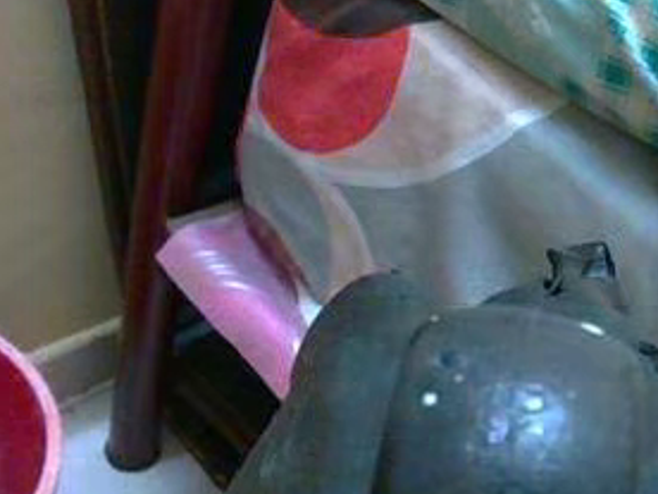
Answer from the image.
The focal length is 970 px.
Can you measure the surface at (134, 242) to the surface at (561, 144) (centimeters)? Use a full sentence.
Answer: Measured point to point, the surface at (134, 242) and the surface at (561, 144) are 37.9cm apart.
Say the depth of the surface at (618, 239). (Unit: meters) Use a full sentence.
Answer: The distance between the lens and the surface at (618, 239) is 0.462m.
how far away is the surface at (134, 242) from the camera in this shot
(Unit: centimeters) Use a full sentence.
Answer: Along the camera's viewing axis, the surface at (134, 242) is 74.9cm out.
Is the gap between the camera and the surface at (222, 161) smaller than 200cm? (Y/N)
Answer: Y
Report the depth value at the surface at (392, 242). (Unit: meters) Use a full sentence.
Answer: The range from the camera to the surface at (392, 242) is 0.569m.
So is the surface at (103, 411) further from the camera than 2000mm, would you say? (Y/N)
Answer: N
